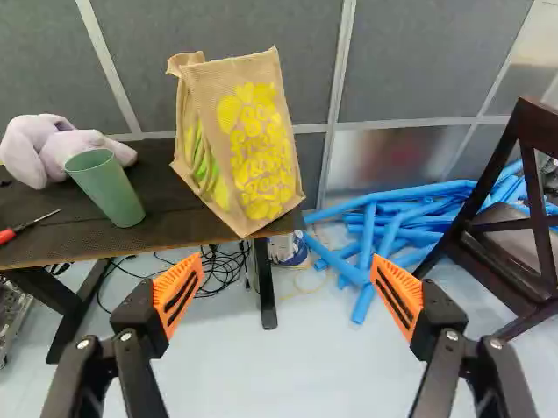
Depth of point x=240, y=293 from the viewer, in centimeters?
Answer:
106.4 centimeters
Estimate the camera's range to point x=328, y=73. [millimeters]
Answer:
876 millimeters
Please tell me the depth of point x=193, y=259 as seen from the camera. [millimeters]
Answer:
165 millimeters
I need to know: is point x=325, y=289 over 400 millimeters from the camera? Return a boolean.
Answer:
true
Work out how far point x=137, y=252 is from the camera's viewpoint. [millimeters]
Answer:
472 millimeters
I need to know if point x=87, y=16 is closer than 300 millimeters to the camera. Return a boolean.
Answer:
false
